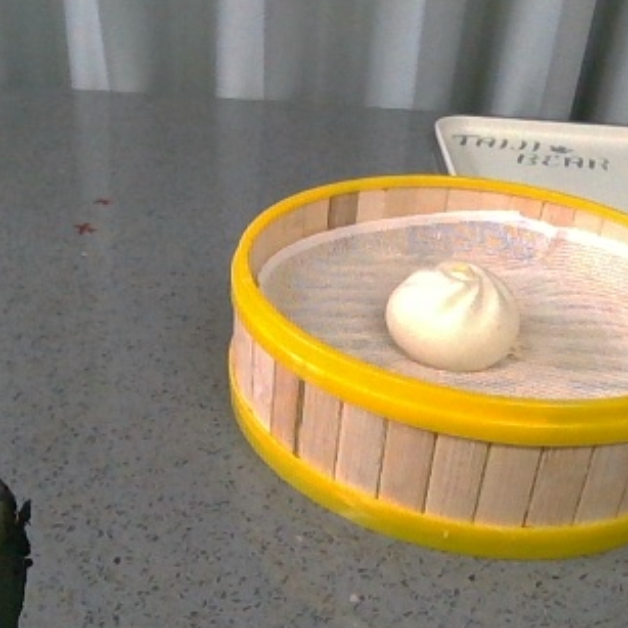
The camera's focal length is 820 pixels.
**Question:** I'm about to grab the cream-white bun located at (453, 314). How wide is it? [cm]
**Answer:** Approx. 6 cm.

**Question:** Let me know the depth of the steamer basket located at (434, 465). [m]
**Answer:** Approx. 0.28 m.

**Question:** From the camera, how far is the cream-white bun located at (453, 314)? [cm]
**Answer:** Approx. 34 cm.

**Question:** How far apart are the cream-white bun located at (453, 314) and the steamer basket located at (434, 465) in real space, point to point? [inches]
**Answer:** Approx. 3 in.

